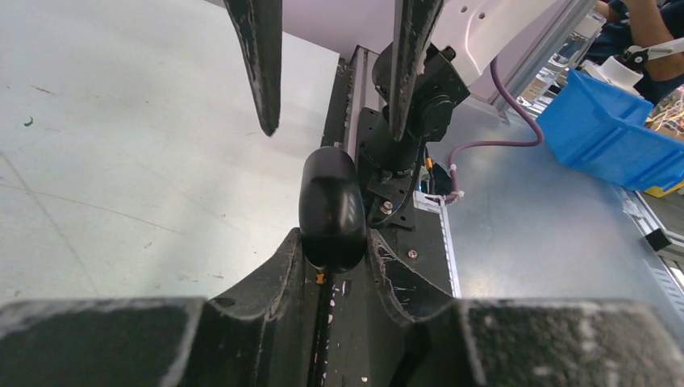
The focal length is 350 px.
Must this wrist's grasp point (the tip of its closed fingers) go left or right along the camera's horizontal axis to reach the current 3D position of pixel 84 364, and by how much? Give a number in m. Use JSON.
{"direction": "left", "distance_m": 0.021}

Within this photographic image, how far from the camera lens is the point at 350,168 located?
138mm

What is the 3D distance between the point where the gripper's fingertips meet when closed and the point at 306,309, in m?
0.156

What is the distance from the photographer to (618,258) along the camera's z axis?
47.8 cm

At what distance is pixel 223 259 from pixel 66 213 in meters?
0.118

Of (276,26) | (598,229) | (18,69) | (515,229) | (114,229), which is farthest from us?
(598,229)

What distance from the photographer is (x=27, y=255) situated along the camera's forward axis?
22.9cm

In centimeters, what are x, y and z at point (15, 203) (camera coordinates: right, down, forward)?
(-23.7, 0.7, 24.8)

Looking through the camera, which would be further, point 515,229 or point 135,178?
point 515,229

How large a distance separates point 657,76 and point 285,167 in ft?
4.353

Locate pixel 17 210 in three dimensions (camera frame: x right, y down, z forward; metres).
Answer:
(-0.233, 0.012, 0.245)

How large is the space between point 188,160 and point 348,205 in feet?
0.852

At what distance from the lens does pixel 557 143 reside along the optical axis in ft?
2.046

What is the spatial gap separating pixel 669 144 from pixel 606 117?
0.130 m

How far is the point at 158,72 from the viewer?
15.65 inches

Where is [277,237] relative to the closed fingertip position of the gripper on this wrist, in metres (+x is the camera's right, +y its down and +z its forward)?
(-0.057, 0.021, 0.160)

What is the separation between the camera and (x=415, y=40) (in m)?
0.130

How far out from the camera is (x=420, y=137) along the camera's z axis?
0.342m

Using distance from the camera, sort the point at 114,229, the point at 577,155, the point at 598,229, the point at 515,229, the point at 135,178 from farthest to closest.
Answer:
1. the point at 577,155
2. the point at 598,229
3. the point at 515,229
4. the point at 135,178
5. the point at 114,229

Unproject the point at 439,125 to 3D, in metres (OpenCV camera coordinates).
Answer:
(0.091, -0.066, 0.331)

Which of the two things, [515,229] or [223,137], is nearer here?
[223,137]

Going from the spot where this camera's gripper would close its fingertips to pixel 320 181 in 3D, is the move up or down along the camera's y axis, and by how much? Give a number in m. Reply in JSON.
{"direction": "up", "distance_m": 0.023}

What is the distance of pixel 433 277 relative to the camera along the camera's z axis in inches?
13.11

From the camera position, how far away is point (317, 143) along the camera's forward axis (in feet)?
1.374

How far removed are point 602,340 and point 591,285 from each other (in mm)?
485

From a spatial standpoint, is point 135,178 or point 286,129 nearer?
point 135,178

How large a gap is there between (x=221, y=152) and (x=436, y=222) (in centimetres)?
24.3
